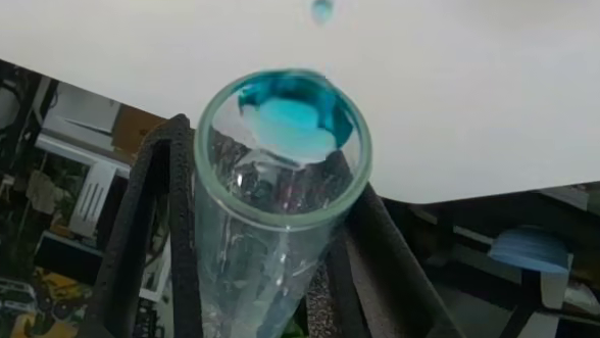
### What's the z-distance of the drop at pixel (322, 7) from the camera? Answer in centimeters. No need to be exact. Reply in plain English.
I'd say 24 centimetres.

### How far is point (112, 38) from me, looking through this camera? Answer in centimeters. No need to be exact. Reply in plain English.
Maybe 34 centimetres.

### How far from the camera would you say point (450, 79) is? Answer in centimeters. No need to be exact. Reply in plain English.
It's about 27 centimetres away.

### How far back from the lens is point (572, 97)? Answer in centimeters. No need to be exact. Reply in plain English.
25 centimetres or so.

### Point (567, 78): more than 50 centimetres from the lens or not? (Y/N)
N

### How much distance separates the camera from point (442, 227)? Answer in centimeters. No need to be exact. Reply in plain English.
The depth is 200 centimetres.

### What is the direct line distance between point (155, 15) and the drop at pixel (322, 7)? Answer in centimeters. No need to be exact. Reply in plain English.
Somewhere around 9 centimetres.

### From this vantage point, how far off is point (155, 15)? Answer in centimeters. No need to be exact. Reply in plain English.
Looks like 29 centimetres.

